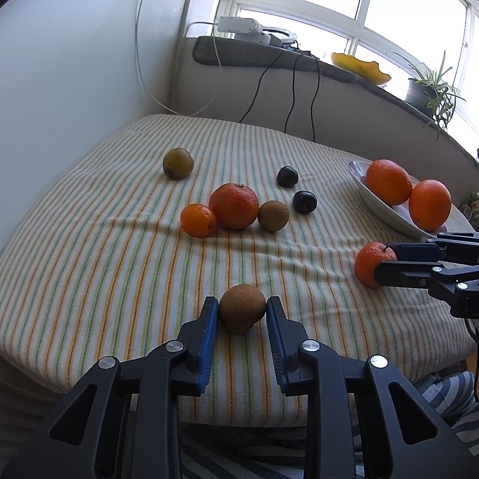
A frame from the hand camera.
If one arm comes in from the left edge of the photo and another from the right, which arm is nearer to the striped cloth at [98, 273], left or right? -> left
In a list sorted by increasing x-coordinate, would an object exactly at the image centre come before or after the striped cloth at [98, 273]? -> after
